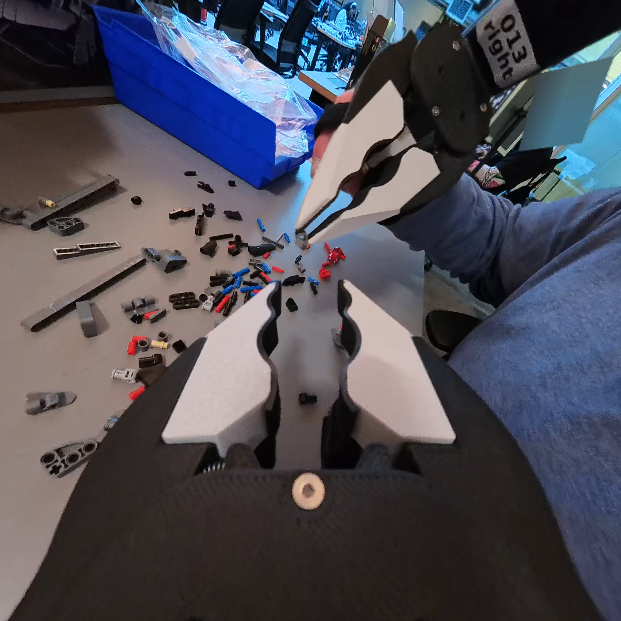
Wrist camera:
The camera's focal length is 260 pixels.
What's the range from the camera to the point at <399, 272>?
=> 45 cm
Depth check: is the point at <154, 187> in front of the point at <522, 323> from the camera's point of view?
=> No
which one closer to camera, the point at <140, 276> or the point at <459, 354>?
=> The point at <140, 276>
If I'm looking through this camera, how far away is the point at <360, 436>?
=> 7 cm
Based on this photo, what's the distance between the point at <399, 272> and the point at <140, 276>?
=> 38 cm
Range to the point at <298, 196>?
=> 47 cm
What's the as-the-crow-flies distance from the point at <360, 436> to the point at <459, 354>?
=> 29 cm
